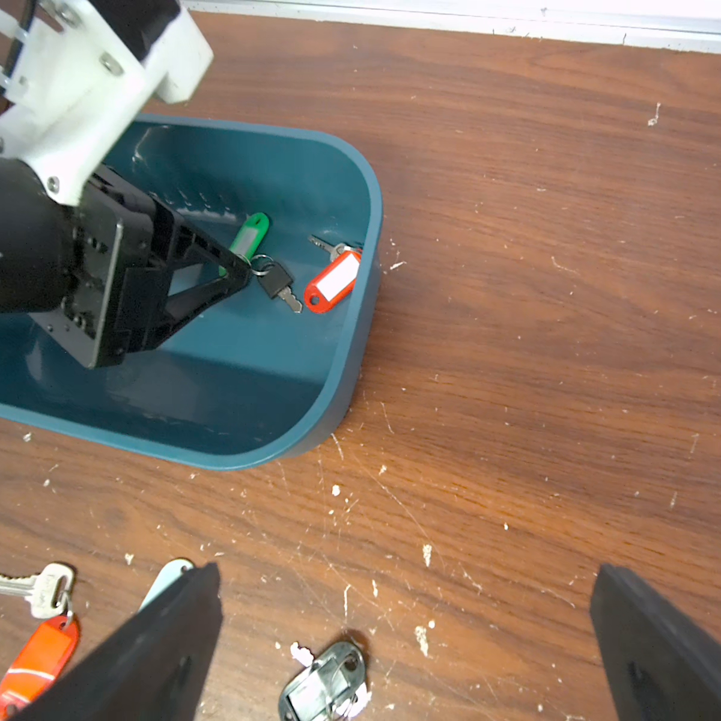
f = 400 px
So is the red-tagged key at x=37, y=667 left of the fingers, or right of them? left
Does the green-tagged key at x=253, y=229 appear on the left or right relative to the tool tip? left
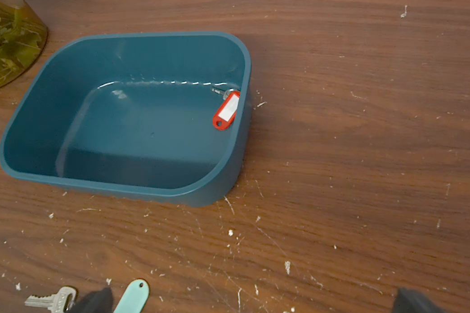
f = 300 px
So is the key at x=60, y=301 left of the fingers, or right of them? left
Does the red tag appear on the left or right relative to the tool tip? left
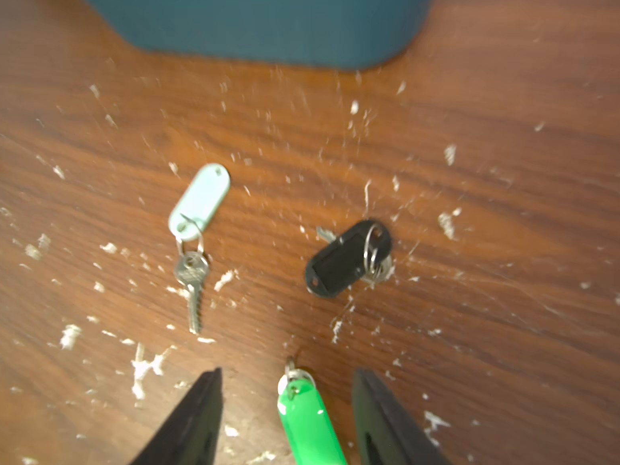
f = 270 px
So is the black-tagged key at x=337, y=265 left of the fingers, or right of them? right
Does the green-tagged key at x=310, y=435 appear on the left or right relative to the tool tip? right
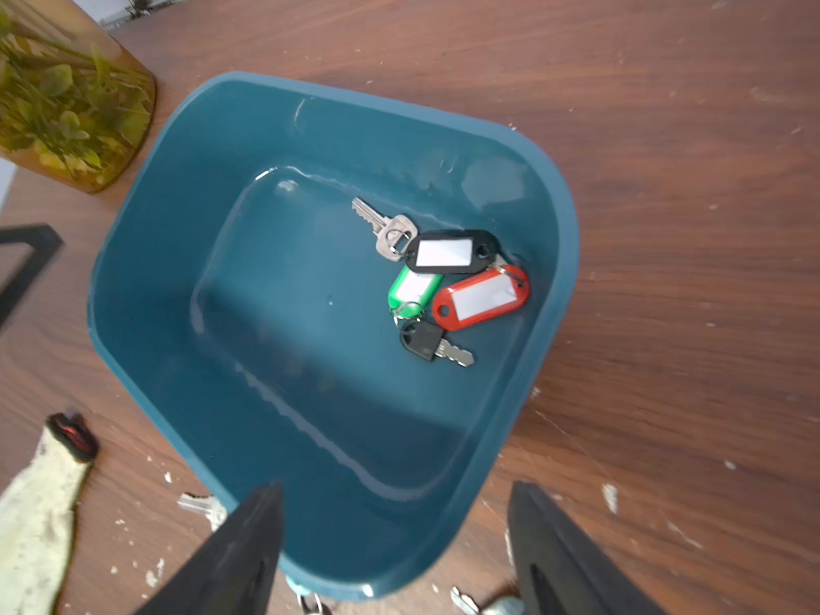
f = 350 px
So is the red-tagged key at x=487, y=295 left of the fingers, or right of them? right
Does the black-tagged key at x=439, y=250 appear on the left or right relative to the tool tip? right
